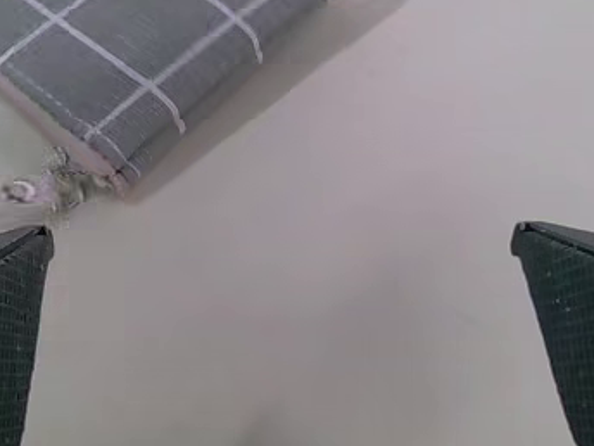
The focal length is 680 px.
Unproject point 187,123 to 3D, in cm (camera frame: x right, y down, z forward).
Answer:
(-3.0, -2.7, 18.1)

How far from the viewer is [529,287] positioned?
0.104m

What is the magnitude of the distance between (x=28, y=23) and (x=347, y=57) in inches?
3.79

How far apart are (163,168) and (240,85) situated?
39 mm

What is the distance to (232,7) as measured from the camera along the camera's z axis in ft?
0.647

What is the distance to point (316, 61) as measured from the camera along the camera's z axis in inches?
8.19

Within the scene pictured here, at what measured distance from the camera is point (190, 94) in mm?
180

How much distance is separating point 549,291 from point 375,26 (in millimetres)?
143

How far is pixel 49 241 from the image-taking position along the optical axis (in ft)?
0.324

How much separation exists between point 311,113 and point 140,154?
0.173 feet

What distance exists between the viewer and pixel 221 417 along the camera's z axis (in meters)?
0.131

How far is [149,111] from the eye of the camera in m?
0.172

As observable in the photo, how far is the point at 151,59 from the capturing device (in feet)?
0.598

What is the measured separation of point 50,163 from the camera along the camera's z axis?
176mm

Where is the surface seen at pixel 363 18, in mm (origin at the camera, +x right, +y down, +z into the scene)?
(21, -67, 223)

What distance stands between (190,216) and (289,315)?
0.039 m

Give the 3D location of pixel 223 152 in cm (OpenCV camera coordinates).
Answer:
(-2.0, -1.9, 18.3)
